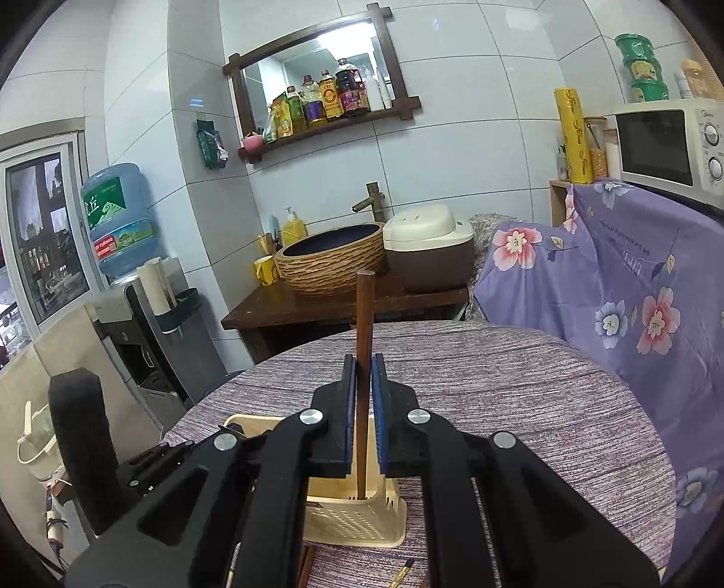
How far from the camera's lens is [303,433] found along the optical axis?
69 millimetres

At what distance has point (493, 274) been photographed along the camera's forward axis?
2.140 feet

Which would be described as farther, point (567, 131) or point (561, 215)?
point (561, 215)

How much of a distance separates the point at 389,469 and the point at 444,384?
1.209 feet

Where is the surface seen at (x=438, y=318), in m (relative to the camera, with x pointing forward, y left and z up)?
(0.743, -0.209, -0.072)

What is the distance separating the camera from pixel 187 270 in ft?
2.920

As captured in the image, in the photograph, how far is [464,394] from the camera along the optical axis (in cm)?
36.6

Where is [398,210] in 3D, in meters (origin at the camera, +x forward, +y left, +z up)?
(1.089, -0.145, 0.332)

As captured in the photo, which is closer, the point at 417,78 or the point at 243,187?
the point at 417,78

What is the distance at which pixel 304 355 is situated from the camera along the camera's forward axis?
563 millimetres

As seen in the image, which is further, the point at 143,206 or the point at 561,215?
the point at 561,215

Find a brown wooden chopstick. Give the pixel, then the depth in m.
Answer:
[363,317], 0.112 m

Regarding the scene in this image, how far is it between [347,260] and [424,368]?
41.5 centimetres

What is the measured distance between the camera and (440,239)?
62.4 cm

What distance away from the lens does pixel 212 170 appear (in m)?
0.883

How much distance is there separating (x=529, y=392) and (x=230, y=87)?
1518 mm

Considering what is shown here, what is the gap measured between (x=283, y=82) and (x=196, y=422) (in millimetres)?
1269

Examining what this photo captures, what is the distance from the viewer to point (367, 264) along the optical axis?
0.801m
